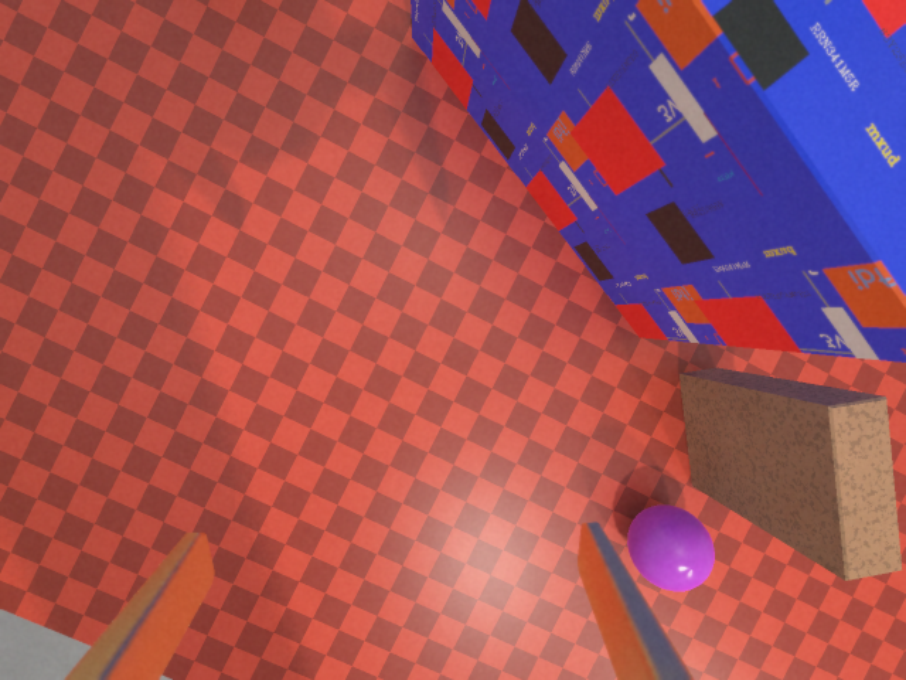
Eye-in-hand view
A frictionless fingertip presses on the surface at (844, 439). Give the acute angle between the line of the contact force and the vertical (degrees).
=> 0
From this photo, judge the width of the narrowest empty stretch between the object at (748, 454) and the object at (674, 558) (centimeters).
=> 1.3
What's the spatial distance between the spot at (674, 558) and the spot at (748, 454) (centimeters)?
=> 5.9
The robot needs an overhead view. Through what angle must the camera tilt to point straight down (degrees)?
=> 5
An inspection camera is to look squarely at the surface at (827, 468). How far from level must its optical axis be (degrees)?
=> 1
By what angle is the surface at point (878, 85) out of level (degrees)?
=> 0
